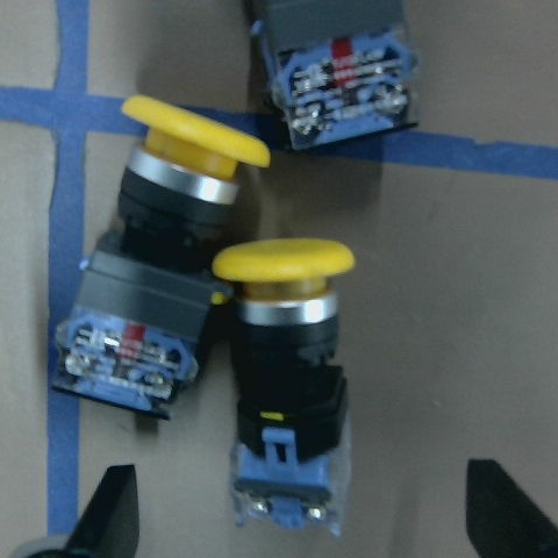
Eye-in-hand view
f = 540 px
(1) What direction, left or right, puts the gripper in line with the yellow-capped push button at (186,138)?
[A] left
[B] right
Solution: [A] left
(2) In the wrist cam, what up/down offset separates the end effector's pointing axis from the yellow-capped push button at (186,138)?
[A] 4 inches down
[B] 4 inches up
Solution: [B] 4 inches up
